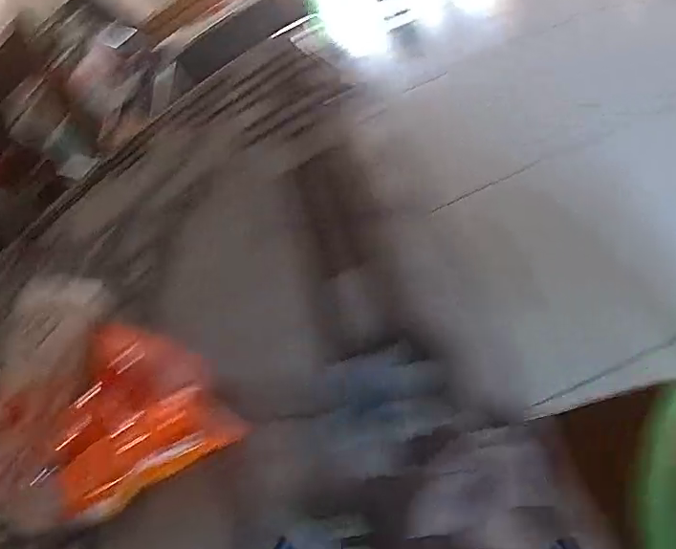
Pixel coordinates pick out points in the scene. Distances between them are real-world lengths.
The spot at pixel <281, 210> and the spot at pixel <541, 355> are 801mm apart.
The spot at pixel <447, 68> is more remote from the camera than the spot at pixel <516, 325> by 734mm.
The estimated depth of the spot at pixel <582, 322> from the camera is 1056mm.
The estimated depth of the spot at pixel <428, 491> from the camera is 229mm.
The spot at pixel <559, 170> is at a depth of 1333mm.
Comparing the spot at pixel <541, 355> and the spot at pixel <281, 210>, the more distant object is the spot at pixel <541, 355>.
